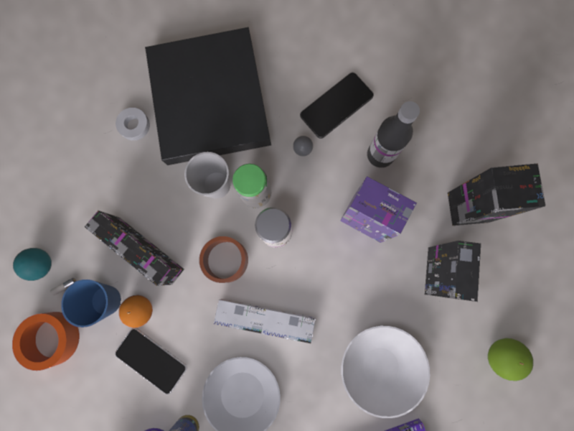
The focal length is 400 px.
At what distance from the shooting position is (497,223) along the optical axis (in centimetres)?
83.7

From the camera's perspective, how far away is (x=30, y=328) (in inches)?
31.58

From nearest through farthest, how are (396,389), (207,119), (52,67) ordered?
1. (396,389)
2. (207,119)
3. (52,67)

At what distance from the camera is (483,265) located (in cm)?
82.5

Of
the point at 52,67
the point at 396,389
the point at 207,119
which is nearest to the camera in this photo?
the point at 396,389

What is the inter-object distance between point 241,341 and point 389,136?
490 millimetres

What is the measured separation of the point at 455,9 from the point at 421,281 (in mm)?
611

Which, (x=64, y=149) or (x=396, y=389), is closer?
(x=396, y=389)

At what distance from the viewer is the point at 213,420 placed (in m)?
0.776

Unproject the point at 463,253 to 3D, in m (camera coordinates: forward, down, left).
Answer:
(0.672, 0.062, -0.292)

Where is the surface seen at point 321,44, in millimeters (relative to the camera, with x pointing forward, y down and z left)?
(908, -382, -76)

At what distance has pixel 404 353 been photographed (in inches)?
31.25

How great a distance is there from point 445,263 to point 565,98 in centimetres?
48.5

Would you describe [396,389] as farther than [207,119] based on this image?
No

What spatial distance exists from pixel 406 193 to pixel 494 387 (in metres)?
0.415

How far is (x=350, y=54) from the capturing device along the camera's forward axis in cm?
90.2

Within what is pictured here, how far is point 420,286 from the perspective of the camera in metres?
0.822

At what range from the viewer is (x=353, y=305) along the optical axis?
82.1 cm

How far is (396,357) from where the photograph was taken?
799mm

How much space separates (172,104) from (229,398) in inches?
23.99

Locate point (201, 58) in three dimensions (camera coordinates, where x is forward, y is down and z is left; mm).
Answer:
(868, -336, 184)

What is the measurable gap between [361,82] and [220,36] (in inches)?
12.66

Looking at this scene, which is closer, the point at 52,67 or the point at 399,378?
the point at 399,378
